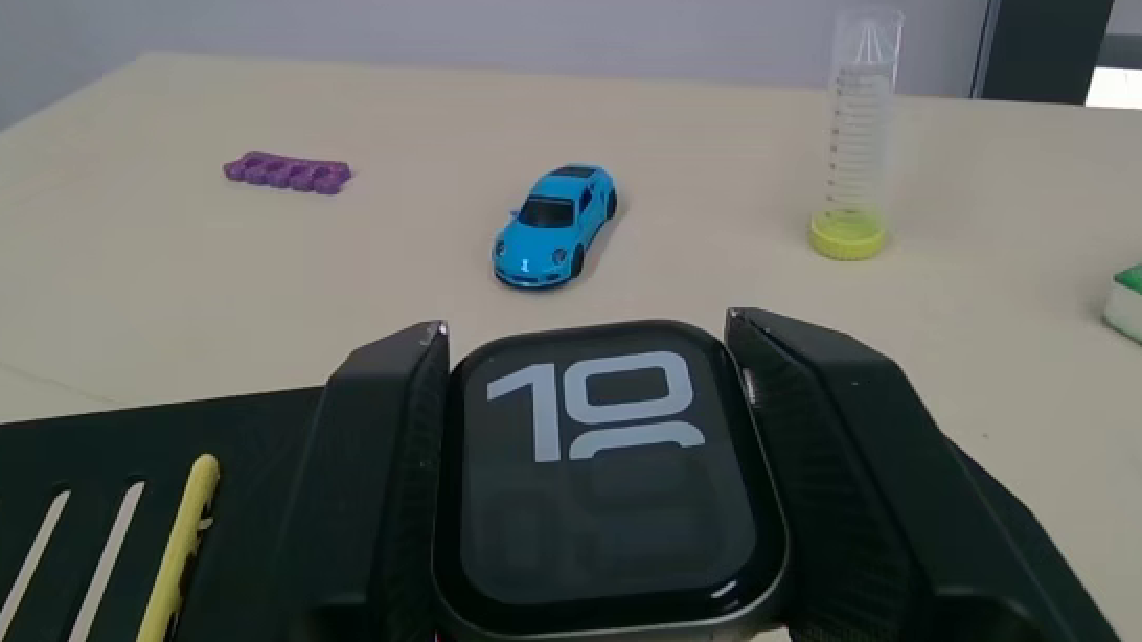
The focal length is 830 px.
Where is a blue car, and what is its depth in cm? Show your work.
Pixel: (549, 239)
Edge pixels: (521, 207), (588, 245)
Size in pixels = √((588 - 521)² + (245 - 207)²) = 77 px
Physical size ≈ 4.2 cm
Distance = focal length · physical size / size in pixels = 830 · 4.2 / 77 = 45.3 cm
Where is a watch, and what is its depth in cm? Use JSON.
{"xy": [613, 532], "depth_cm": 7.5}
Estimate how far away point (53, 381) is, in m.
0.407
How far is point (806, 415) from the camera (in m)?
0.073
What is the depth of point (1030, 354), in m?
0.339
